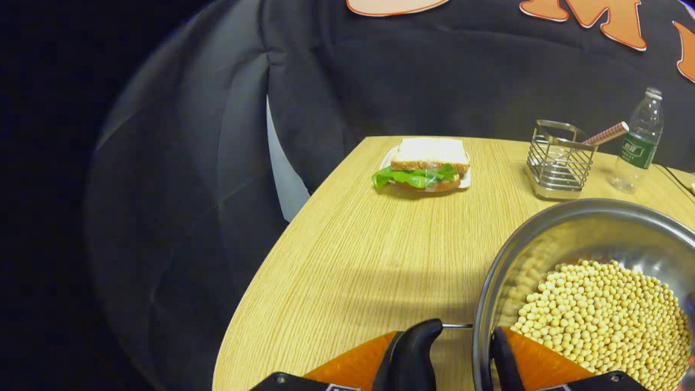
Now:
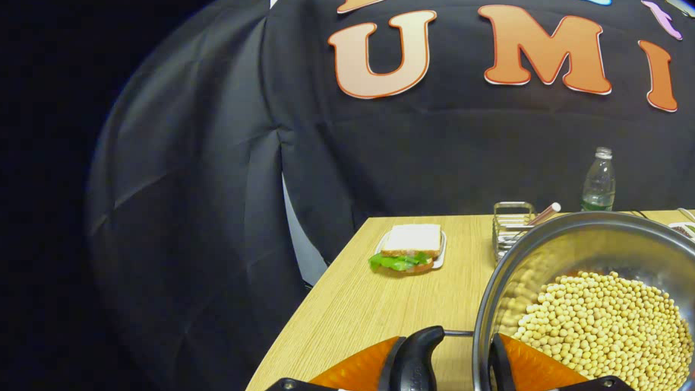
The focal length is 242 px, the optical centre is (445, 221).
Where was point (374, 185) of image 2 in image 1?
[374, 106]
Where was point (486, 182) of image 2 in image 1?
[507, 115]
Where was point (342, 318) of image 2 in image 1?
[304, 262]
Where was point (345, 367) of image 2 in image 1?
on the gripper
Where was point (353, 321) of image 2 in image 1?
[318, 267]
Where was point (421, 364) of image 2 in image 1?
on the gripper
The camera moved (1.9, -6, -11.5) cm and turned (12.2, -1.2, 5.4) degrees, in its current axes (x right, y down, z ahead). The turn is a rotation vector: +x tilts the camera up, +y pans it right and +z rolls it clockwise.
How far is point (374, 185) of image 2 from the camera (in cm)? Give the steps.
In image 1: (374, 106)
Lens distortion: too large to triangulate
Estimated depth ≈ 73.0 cm
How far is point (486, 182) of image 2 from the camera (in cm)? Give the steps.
In image 1: (507, 115)
Lens distortion: too large to triangulate
Estimated depth ≈ 67.0 cm
